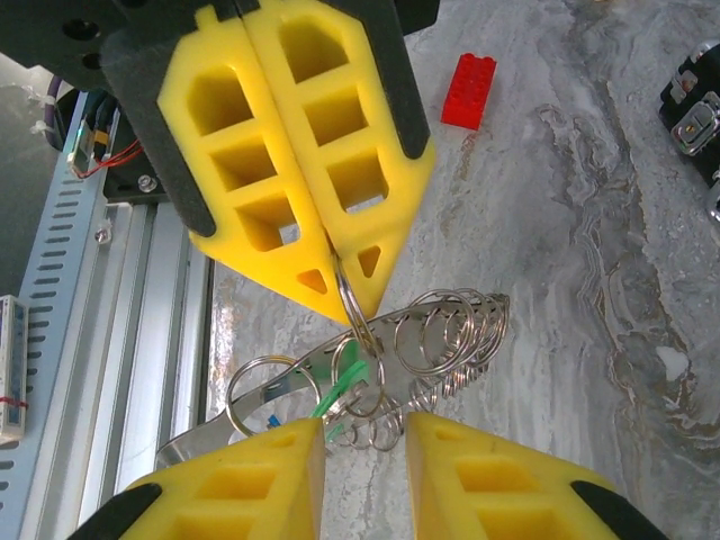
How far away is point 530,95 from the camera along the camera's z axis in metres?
0.378

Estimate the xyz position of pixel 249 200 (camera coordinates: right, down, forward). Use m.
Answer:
(-0.021, -0.013, 0.083)

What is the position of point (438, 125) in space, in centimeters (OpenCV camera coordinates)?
(6.4, -12.1, 36.5)

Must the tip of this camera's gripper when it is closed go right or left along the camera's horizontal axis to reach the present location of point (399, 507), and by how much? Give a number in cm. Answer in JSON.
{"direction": "right", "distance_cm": 2.0}

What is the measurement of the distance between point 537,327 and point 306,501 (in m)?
0.246

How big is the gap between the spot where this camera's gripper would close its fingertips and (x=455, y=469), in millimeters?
28

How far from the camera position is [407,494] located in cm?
24.3

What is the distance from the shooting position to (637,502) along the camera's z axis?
0.239m

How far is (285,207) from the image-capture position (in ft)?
0.296

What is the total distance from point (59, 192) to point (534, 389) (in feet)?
1.239

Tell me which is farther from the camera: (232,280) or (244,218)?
(232,280)

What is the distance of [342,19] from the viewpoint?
7.6 centimetres

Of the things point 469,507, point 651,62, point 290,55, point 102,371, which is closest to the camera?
point 469,507

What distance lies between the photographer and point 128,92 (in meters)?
0.077

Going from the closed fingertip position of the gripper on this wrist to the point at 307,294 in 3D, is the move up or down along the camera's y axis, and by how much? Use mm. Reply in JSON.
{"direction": "up", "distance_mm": 31}

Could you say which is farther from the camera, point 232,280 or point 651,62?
point 651,62

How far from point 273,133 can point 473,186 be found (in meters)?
0.278

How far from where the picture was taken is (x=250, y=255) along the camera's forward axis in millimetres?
87

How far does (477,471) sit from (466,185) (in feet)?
0.949

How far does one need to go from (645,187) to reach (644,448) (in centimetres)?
19.2

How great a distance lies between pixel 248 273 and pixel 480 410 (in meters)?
0.215

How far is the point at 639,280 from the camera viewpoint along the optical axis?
29.8cm

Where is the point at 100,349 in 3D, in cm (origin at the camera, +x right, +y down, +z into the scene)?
(-17.1, 5.2, 28.5)

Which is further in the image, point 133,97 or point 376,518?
point 376,518

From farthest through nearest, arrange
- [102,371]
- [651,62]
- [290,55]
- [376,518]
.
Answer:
[651,62], [102,371], [376,518], [290,55]

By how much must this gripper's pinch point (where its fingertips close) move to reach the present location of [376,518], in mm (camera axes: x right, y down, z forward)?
(7, 100, 145)

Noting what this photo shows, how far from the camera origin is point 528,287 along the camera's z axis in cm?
29.7
